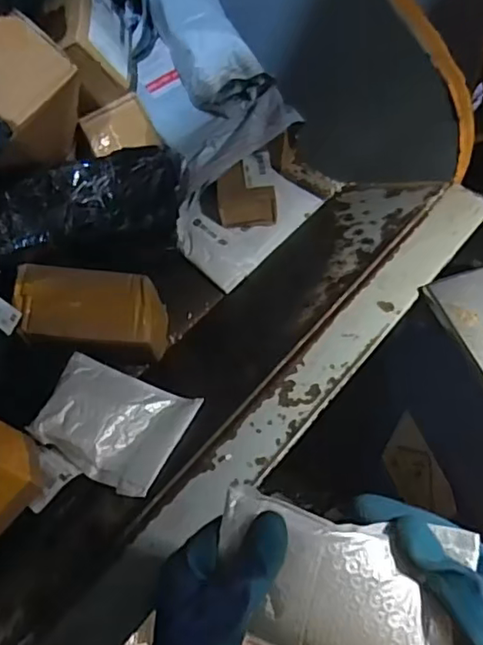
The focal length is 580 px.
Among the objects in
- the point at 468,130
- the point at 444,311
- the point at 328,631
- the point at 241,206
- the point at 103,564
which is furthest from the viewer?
the point at 241,206

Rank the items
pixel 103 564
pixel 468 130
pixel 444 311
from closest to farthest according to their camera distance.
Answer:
pixel 103 564
pixel 444 311
pixel 468 130

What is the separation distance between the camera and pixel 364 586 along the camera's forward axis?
14.65 inches

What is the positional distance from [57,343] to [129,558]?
28.1 centimetres

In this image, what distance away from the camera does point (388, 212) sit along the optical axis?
779 millimetres

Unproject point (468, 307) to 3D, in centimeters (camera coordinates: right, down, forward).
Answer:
(25.1, -1.7, 64.6)

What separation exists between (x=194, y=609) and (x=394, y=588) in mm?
128

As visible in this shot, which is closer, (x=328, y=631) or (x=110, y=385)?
(x=328, y=631)

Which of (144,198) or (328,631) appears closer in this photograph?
(328,631)

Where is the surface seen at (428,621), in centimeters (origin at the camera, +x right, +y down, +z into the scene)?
(11.7, 18.7, 37.1)

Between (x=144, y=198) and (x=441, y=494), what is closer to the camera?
(x=144, y=198)

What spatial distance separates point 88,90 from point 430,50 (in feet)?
1.371

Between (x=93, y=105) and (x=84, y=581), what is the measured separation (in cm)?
57.1

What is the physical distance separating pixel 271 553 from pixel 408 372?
460 millimetres

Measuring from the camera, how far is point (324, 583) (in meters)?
0.375

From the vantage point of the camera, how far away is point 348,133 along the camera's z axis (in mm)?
952

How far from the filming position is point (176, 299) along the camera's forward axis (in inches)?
31.19

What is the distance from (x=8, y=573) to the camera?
0.544 metres

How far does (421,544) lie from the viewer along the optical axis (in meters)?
0.377

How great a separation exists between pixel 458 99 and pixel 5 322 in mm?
581

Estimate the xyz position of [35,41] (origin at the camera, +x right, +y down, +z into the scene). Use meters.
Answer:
(-0.213, -0.291, 0.587)

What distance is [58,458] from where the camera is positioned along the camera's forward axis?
0.620m

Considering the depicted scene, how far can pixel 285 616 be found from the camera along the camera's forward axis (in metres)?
0.381
